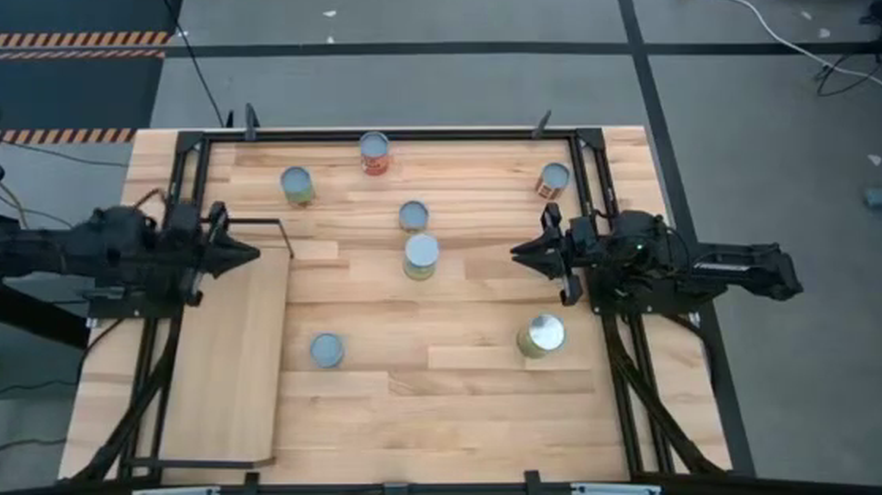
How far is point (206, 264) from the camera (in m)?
0.765
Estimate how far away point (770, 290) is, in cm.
87.9
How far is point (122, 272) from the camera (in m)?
0.903
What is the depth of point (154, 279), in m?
0.905
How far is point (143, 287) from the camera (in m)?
0.898
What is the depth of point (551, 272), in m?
0.863
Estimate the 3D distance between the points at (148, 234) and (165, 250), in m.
0.036
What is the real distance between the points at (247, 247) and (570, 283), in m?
0.518
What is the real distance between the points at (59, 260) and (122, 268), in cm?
10.6
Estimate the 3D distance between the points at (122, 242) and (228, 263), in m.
0.154
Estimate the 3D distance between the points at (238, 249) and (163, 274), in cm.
21.7
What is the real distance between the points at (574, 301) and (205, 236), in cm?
60.5
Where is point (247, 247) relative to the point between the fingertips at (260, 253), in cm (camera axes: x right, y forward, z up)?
-1.9, -0.2, 1.0
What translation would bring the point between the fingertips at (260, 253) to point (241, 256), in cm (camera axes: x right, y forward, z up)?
-2.6, -1.3, -0.4
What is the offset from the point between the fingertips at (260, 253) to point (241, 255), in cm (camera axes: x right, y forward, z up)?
-2.6, -1.5, -0.1
